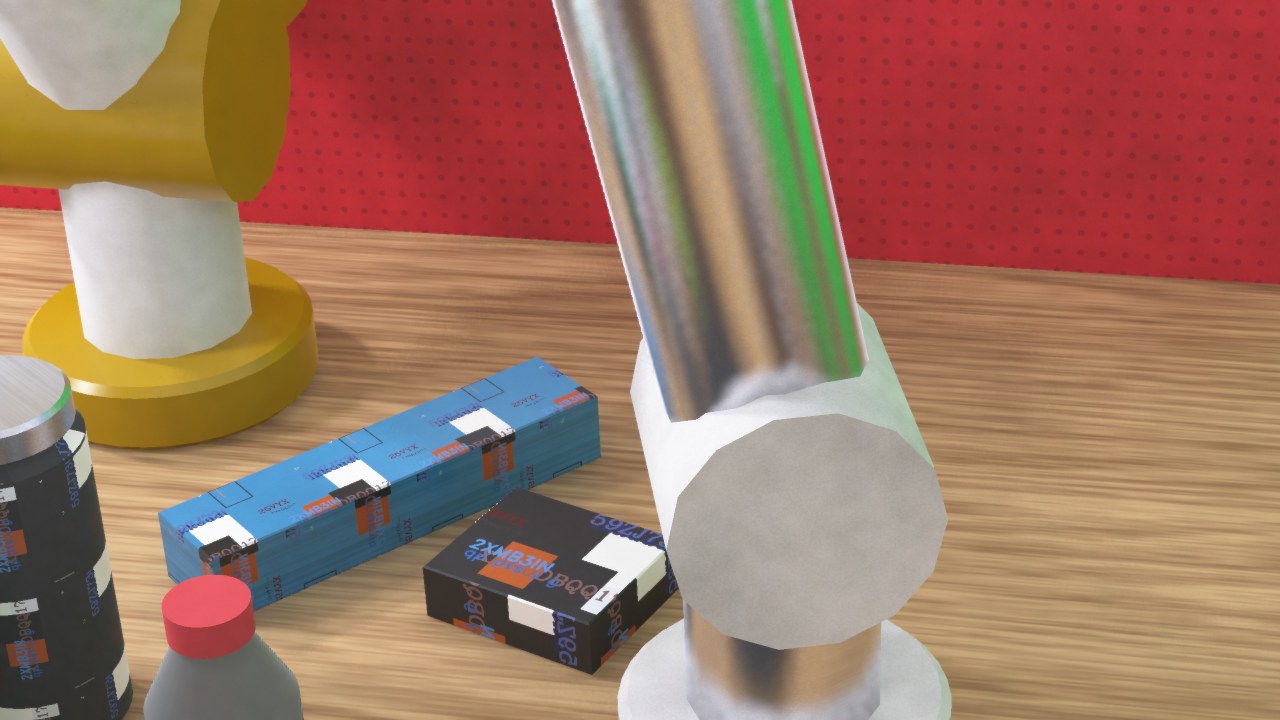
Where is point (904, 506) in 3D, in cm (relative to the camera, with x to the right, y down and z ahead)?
(9.0, 5.0, 83.4)

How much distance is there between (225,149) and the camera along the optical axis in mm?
1106

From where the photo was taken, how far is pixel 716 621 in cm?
84.9

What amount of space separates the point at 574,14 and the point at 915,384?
468 mm

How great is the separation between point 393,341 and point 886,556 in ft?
1.510

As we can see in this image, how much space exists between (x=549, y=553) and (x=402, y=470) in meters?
0.087

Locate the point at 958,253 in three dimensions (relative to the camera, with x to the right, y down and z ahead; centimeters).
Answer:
(16.8, -5.6, 128.9)

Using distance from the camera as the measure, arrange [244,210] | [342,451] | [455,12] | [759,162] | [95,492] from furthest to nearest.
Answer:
[244,210], [455,12], [342,451], [95,492], [759,162]

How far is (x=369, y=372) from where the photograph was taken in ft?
4.000

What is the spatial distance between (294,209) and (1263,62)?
525mm

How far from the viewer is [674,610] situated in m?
1.038

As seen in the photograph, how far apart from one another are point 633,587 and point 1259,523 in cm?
28.4

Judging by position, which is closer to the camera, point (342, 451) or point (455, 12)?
point (342, 451)

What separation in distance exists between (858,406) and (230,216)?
1.457 ft

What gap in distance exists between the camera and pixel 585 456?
113.6 centimetres

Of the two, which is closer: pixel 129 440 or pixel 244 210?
pixel 129 440

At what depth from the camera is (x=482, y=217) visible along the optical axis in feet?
4.380

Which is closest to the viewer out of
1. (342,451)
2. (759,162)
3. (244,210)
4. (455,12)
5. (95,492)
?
(759,162)

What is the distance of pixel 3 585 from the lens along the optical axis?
91.9 cm

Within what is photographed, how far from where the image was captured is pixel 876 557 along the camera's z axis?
0.843 metres

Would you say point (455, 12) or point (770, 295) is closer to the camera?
point (770, 295)

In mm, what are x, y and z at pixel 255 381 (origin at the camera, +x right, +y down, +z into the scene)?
(-183, 10, 1164)

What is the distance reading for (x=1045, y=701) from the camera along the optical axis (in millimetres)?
977
